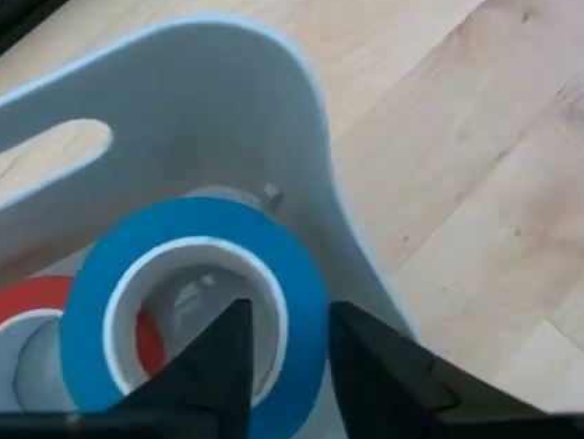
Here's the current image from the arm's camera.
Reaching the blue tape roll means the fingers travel 24 millimeters left, 23 millimeters up and 4 millimeters forward.
